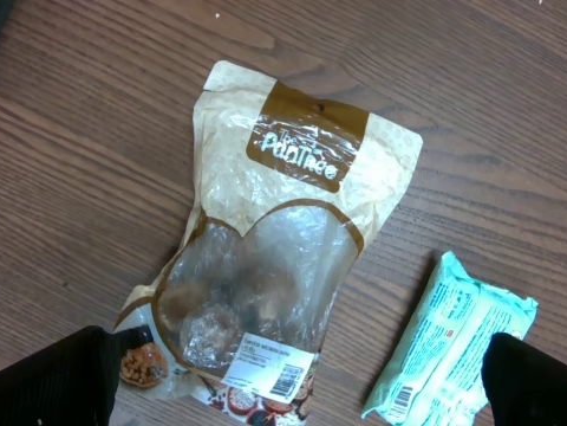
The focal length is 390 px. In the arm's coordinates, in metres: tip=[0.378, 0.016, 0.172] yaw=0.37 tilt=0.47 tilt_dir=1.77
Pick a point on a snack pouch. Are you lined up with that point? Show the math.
Snack pouch: at (272, 237)
Going straight down, the gripper lands at: (275, 269)
Gap right in the image: about -0.003 m
Gap up in the image: about 0.020 m
Image right, in the arm's axes = (cos(yaw), sin(yaw)) = (cos(0.37), sin(0.37)) = (0.932, 0.362)
Image up, in the arm's axes = (-sin(yaw), cos(yaw)) = (-0.362, 0.932)
Move = gap right * image right + gap up * image up = -0.003 * (0.932, 0.362) + 0.020 * (-0.362, 0.932) = (-0.010, 0.018) m
New position = tip + move = (0.378, 0.016) + (-0.010, 0.018) = (0.368, 0.034) m
Length of the move = sqrt((-0.010)^2 + 0.018^2) = 0.021 m
Lined up (within 0.02 m)? 0.021 >= 0.02, so no
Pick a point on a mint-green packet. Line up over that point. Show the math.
Mint-green packet: at (451, 343)
Going straight down, the gripper lands at: (275, 269)
Gap right in the image: about 0.119 m
Gap up in the image: about -0.050 m
Image right, in the arm's axes = (cos(yaw), sin(yaw)) = (cos(0.37), sin(0.37)) = (0.932, 0.362)
Image up, in the arm's axes = (-sin(yaw), cos(yaw)) = (-0.362, 0.932)
Move = gap right * image right + gap up * image up = 0.119 * (0.932, 0.362) + (-0.050) * (-0.362, 0.932) = (0.129, -0.004) m
New position = tip + move = (0.378, 0.016) + (0.129, -0.004) = (0.507, 0.012) m
Length of the move = sqrt(0.129^2 + (-0.004)^2) = 0.129 m
Already lined up (within 0.02 m)? 0.129 >= 0.02, so no
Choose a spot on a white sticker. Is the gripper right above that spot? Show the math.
White sticker: at (272, 373)
Going straight down, the gripper lands at: (275, 269)
Gap right in the image: about -0.001 m
Gap up in the image: about -0.064 m
Image right, in the arm's axes = (cos(yaw), sin(yaw)) = (cos(0.37), sin(0.37)) = (0.932, 0.362)
Image up, in the arm's axes = (-sin(yaw), cos(yaw)) = (-0.362, 0.932)
Move = gap right * image right + gap up * image up = -0.001 * (0.932, 0.362) + (-0.064) * (-0.362, 0.932) = (0.022, -0.060) m
New position = tip + move = (0.378, 0.016) + (0.022, -0.060) = (0.400, -0.044) m
Length of the move = sqrt(0.022^2 + (-0.060)^2) = 0.064 m
Lined up (within 0.02 m)? 0.064 >= 0.02, so no
